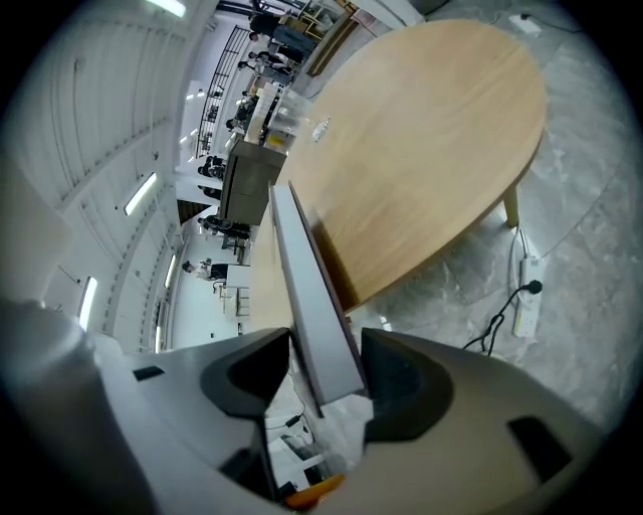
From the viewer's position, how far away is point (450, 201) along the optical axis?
0.078 metres

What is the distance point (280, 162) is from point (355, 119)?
1393 millimetres

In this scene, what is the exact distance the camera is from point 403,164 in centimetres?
11.0

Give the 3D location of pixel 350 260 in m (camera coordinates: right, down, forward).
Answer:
(0.029, 0.005, 0.158)

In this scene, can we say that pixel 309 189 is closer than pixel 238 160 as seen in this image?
Yes

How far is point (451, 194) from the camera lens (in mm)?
77

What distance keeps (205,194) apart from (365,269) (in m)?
5.196

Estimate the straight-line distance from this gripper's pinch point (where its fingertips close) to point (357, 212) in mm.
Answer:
118

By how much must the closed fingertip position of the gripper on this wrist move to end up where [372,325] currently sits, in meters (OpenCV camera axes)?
(0.228, 0.258, 0.518)

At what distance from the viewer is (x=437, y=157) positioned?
0.084m

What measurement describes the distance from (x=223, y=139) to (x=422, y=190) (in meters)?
6.102

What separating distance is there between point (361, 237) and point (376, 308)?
566mm

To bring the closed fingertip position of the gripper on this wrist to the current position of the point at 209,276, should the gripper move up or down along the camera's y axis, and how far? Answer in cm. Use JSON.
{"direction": "down", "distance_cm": 38.0}

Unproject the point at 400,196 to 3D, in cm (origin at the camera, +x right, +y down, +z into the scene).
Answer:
(6.4, -4.8, 11.2)

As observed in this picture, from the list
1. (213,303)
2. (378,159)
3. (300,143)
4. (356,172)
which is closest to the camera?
(378,159)

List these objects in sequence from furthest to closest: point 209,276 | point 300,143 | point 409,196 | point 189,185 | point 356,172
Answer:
point 189,185 → point 209,276 → point 300,143 → point 356,172 → point 409,196

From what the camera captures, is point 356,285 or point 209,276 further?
point 209,276

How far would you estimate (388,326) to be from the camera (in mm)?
557

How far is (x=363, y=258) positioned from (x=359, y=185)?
3.15 inches

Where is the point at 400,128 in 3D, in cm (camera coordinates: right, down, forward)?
(7.4, -12.1, 11.0)

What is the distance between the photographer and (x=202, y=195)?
3.678 metres

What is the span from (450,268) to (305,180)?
0.488 meters

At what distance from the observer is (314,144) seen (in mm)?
263

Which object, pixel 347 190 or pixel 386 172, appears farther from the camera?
pixel 347 190

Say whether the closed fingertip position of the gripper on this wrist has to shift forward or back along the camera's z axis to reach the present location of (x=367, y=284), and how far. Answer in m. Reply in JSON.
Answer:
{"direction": "forward", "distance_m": 0.028}

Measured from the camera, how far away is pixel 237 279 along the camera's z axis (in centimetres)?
232.3

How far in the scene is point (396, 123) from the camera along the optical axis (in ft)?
0.372
